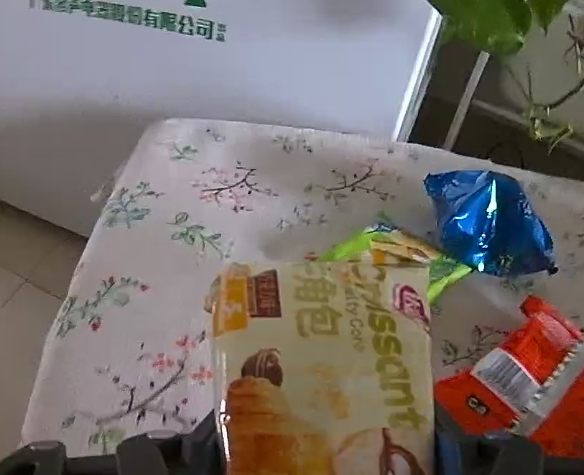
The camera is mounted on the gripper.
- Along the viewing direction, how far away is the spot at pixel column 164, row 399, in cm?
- 22.2 cm.
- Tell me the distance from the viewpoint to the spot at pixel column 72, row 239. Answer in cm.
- 66.5 cm.
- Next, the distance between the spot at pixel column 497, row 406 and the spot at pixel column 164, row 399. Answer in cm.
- 14.8 cm.
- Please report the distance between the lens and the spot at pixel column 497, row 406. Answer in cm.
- 21.8 cm.
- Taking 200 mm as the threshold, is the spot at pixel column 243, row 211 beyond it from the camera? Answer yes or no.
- Yes.
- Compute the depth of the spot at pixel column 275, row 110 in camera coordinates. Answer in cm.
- 43.8 cm.
